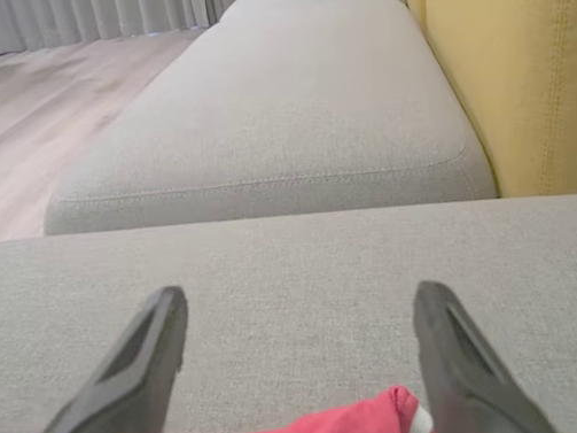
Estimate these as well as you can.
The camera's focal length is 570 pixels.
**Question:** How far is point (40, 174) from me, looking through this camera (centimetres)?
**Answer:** 177.6cm

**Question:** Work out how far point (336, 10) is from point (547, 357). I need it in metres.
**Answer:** 1.258m

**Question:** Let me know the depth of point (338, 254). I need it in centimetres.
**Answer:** 40.7cm

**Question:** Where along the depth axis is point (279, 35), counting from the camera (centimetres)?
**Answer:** 120.4cm

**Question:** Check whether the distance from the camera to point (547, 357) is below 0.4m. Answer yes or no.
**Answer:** Yes

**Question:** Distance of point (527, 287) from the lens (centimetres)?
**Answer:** 33.9cm

